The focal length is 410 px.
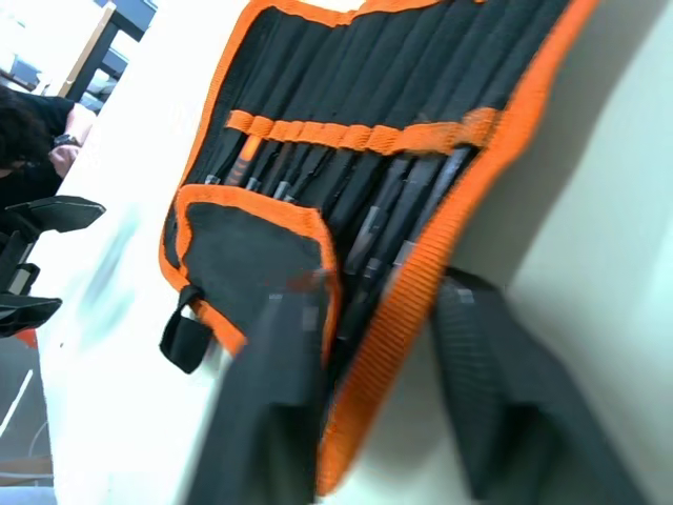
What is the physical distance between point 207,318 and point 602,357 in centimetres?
13.8

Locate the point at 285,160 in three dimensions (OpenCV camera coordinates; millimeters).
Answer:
(-22, -38, 174)

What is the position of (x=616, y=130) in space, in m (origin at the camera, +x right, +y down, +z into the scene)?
(0.066, -0.028, 0.095)

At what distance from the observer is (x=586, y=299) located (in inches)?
3.42

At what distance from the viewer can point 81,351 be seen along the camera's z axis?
284mm

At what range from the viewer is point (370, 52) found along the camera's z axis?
16.1 cm

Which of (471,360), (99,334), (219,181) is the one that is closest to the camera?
(471,360)

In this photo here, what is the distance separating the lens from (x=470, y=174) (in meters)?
0.10

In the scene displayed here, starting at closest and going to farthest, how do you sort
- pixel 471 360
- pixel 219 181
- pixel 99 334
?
pixel 471 360 < pixel 219 181 < pixel 99 334

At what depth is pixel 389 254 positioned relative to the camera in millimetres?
109

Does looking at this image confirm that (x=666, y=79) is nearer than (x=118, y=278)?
Yes

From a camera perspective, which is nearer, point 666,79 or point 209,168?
point 666,79

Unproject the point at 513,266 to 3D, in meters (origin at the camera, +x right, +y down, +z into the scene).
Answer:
(0.043, 0.004, 0.098)

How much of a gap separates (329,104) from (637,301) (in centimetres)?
12.5

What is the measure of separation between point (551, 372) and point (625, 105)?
0.07 metres

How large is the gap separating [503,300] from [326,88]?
126 millimetres

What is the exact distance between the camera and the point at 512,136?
0.10m

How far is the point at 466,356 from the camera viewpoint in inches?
2.90

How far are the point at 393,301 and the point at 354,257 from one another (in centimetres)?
2.5

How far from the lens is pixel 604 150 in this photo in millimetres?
95

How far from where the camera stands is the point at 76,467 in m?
0.22

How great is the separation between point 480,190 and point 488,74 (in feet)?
0.12

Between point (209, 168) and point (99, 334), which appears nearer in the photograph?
point (209, 168)
